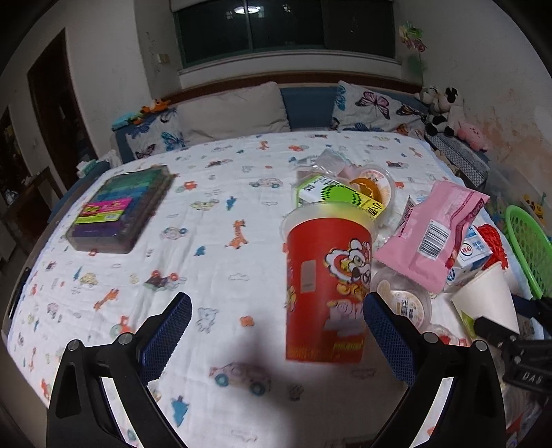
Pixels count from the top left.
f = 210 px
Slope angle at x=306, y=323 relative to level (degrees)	33 degrees
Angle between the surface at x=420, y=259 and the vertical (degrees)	49 degrees
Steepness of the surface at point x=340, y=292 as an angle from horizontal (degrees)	19 degrees
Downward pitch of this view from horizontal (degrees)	43 degrees
